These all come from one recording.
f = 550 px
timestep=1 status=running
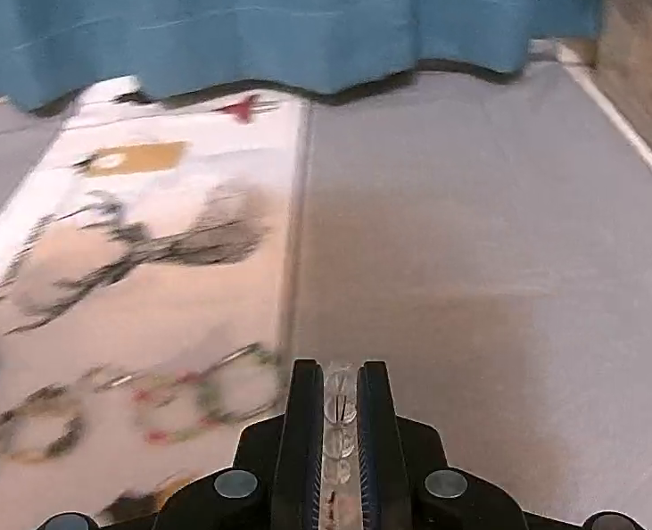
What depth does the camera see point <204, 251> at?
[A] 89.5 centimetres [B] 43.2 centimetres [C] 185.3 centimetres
B

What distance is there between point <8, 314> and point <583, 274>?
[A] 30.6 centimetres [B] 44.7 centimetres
B

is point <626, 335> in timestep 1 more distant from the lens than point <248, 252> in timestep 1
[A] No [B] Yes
A

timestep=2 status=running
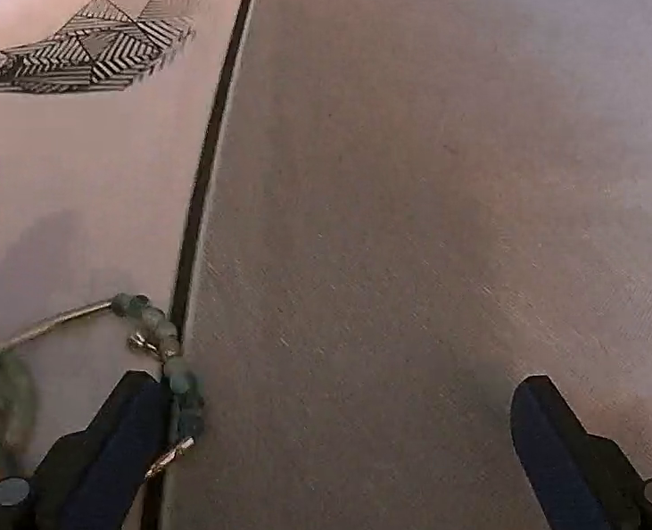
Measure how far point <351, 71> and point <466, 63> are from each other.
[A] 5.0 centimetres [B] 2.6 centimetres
A

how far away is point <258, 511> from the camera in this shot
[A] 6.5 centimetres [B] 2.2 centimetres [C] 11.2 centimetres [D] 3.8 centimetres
C

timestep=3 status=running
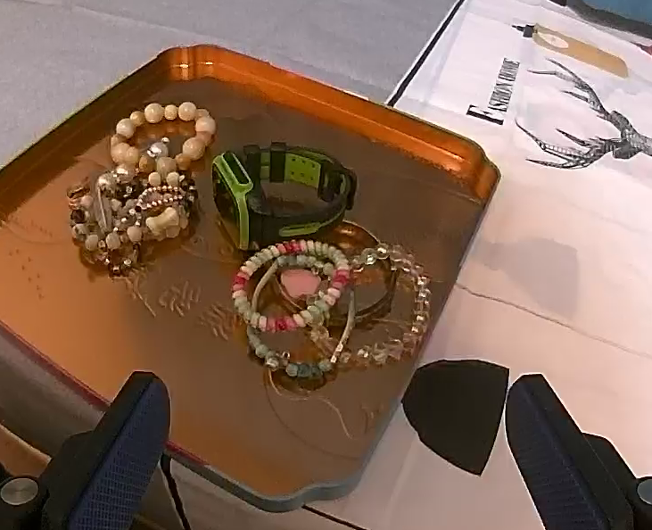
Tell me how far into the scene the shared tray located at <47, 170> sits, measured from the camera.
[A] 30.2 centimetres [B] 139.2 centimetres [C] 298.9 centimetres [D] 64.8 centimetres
A

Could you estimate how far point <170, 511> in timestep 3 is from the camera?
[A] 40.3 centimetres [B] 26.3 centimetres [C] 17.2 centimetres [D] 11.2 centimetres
B

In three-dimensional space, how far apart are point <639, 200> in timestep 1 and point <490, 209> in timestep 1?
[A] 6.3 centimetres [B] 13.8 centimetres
B

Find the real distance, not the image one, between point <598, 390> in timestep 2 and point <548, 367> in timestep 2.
1.6 centimetres

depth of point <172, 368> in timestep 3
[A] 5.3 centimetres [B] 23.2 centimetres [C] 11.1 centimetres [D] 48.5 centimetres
B

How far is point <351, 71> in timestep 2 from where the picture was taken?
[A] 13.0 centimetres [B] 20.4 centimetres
B

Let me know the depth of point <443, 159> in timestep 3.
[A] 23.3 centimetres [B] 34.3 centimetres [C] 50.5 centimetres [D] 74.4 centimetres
B

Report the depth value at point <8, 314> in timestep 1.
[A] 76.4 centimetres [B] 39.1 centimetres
B

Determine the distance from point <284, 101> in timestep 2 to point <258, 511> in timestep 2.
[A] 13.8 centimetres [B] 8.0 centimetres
A

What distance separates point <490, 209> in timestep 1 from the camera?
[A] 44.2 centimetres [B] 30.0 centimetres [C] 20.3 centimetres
A

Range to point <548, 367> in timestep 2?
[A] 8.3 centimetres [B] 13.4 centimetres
B

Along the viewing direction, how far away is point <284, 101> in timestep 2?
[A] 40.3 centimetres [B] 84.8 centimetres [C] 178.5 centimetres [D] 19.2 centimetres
D

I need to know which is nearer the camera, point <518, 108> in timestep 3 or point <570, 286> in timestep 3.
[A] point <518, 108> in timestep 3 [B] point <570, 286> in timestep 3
B

